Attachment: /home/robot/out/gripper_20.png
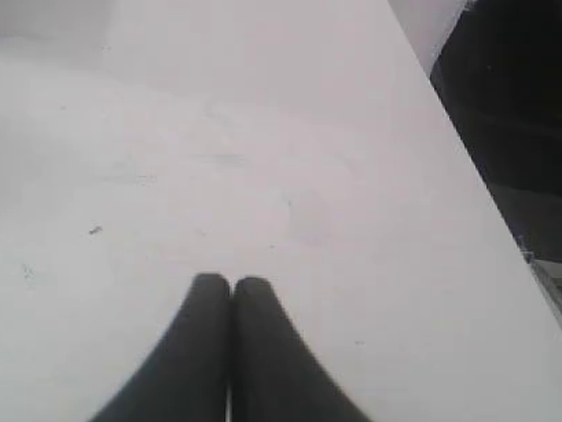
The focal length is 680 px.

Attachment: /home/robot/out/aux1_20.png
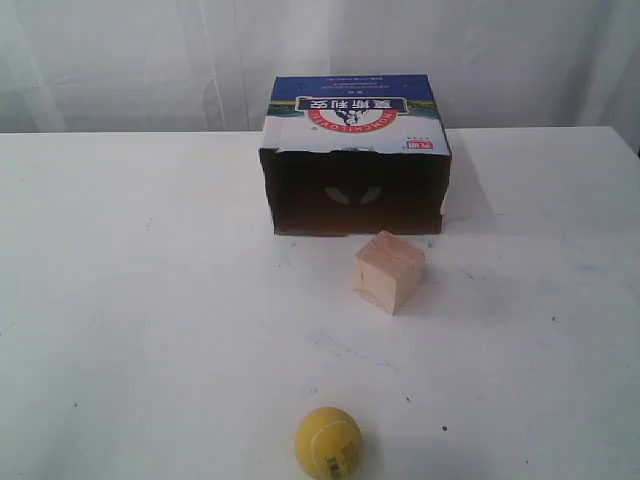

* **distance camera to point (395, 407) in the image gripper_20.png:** 13.0in
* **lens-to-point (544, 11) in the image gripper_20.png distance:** 79.7in
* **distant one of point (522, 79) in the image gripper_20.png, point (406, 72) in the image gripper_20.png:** point (522, 79) in the image gripper_20.png
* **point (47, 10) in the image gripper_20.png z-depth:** 19.9in
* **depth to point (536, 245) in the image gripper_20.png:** 74.0in
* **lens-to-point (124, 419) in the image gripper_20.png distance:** 2.9in
